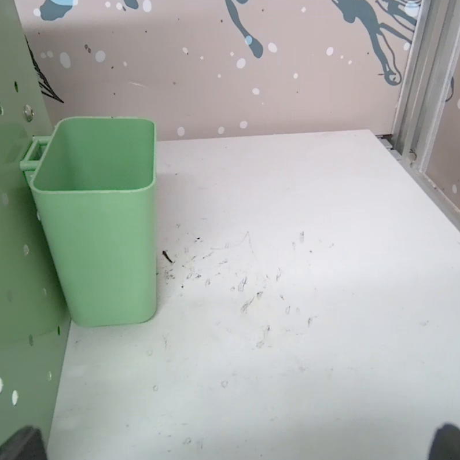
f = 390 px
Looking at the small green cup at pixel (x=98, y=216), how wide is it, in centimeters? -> roughly 5.7 centimeters
